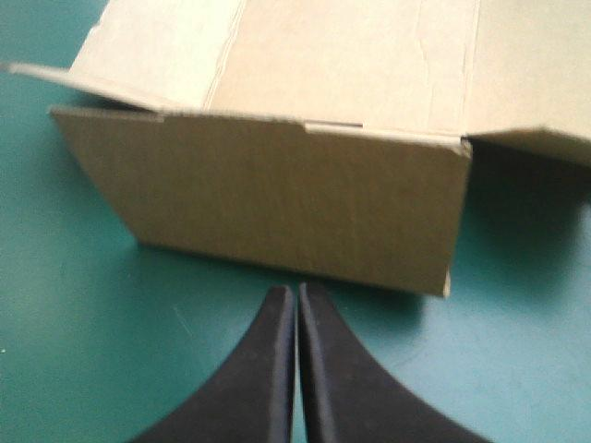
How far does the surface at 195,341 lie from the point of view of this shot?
22.5 centimetres.
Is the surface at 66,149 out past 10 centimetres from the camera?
Yes
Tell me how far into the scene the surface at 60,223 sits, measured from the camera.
It's roughly 25.9 centimetres from the lens.
